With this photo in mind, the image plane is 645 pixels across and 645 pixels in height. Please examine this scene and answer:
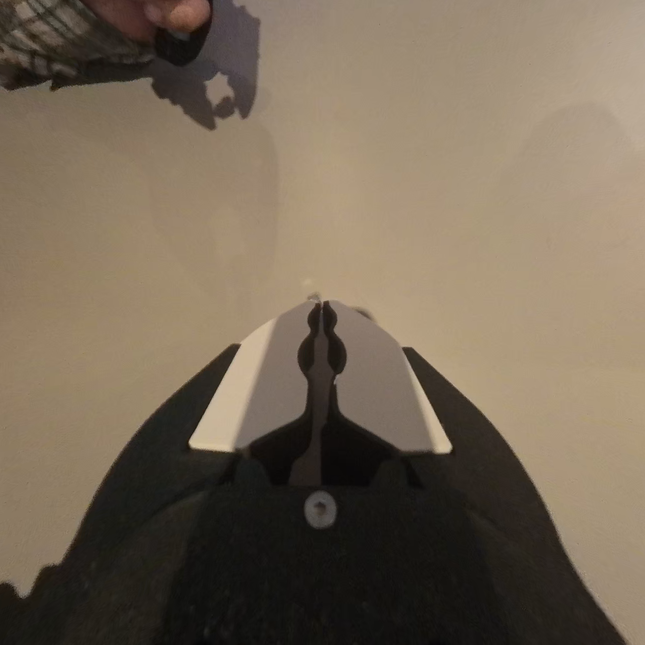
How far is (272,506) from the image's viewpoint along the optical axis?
49 mm

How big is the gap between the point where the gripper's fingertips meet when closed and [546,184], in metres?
0.16

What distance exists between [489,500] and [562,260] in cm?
16.0

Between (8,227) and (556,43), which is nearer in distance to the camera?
(556,43)

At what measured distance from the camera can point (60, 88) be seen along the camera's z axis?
248 millimetres

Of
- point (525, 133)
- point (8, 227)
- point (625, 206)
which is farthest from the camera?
point (8, 227)

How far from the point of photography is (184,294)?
0.18m

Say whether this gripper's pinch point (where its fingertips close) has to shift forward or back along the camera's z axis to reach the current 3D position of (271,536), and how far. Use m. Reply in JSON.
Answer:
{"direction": "back", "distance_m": 0.098}

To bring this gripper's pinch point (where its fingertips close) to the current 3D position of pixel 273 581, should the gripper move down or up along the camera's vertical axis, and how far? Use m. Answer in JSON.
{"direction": "down", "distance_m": 0.048}

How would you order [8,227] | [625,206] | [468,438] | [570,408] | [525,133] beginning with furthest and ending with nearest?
[8,227] → [525,133] → [625,206] → [570,408] → [468,438]

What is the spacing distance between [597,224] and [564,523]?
0.16m

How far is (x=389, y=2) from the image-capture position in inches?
8.80

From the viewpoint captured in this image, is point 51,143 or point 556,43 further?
point 51,143

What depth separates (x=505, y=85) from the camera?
0.620 ft

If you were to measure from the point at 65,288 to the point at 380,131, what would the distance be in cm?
25.0

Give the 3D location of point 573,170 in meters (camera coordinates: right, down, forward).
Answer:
(0.155, -0.094, 0.167)

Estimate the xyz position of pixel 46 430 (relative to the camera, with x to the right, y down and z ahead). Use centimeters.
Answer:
(-17.0, 6.7, 16.7)

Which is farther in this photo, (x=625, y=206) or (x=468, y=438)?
(x=625, y=206)

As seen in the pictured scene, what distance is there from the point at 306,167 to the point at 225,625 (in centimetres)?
21.8

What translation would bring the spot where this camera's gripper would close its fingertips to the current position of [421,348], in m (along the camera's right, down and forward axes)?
(0.055, 0.024, 0.009)

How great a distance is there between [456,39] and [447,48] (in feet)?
0.03

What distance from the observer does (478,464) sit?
0.199 ft

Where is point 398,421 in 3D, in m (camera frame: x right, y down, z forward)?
(0.020, 0.026, 0.070)

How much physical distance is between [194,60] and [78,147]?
124 mm

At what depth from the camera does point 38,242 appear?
206 millimetres

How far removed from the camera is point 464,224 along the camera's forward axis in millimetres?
167

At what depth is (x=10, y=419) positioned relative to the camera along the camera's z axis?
6.76 inches
